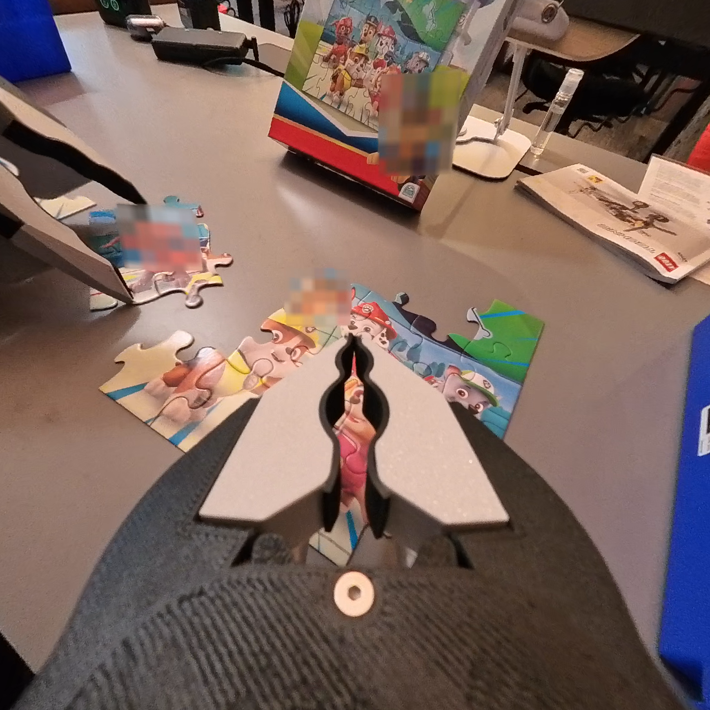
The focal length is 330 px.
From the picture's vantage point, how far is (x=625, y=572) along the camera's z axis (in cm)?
16.6

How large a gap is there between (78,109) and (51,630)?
51.6cm

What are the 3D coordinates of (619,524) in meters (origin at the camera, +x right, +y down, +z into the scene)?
(0.148, 0.096, 0.181)

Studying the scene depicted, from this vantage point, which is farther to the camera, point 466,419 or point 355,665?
point 466,419

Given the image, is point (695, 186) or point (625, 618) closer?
point (625, 618)

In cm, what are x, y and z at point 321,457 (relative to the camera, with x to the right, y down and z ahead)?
(-0.8, 2.4, 7.6)

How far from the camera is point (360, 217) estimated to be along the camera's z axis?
331 millimetres

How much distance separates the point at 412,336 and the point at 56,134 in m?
0.282

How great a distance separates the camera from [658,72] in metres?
1.627

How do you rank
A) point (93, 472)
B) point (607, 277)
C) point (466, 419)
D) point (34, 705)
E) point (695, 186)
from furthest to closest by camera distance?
point (695, 186) → point (607, 277) → point (93, 472) → point (466, 419) → point (34, 705)

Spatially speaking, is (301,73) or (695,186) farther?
(695,186)

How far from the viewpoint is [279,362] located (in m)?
0.220

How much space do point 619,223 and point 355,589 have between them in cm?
46.3

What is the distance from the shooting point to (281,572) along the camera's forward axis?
2.01 inches

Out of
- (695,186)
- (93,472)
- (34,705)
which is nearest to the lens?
(34,705)

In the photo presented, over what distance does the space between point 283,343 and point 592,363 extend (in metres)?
0.232

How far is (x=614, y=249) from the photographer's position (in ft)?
1.133

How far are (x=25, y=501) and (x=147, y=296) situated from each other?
0.464 ft

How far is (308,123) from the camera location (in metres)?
0.340

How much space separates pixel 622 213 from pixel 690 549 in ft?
1.190

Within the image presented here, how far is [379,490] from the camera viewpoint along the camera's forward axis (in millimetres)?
70

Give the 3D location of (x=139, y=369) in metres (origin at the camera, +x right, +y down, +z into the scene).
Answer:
(-0.135, 0.010, 0.206)

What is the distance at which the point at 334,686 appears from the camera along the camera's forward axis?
0.040 m
